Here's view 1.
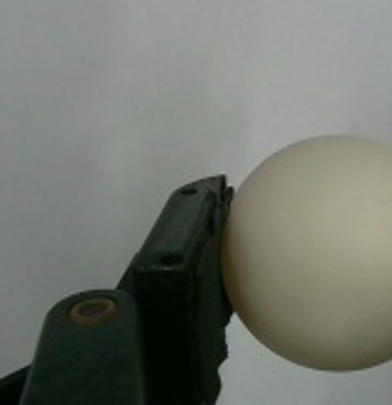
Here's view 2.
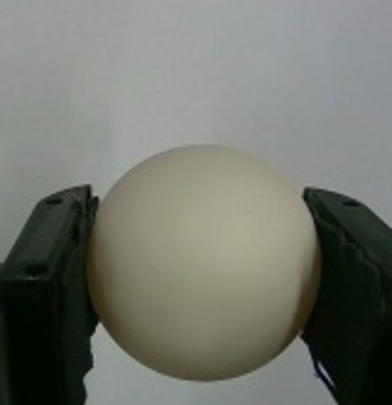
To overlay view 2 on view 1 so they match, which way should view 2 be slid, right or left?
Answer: right
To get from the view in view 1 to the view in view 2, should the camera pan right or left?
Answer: right
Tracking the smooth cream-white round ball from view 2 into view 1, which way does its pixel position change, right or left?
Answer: right
